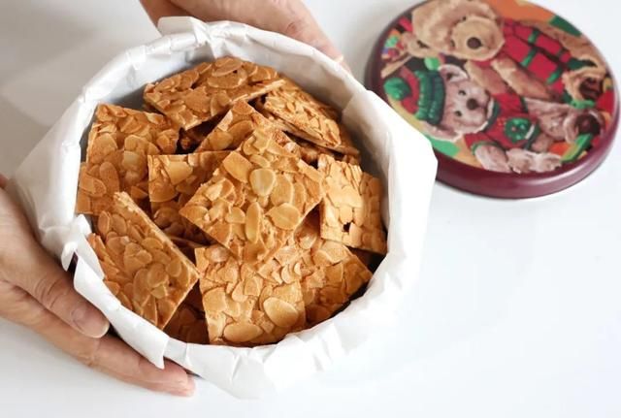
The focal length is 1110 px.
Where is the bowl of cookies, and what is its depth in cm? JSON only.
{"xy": [233, 204], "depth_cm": 56.9}
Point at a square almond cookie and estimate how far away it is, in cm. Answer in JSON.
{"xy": [255, 198], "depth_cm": 57.1}
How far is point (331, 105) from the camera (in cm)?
64.7
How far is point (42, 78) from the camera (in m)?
0.71
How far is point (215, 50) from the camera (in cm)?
63.3
